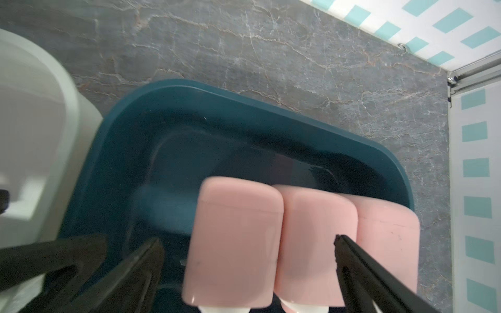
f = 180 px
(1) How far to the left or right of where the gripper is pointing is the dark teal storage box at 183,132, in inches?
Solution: left: 2.5 inches
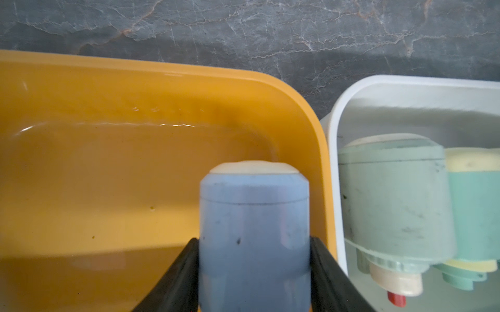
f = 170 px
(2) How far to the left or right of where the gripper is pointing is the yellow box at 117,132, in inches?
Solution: left: 4.4 inches
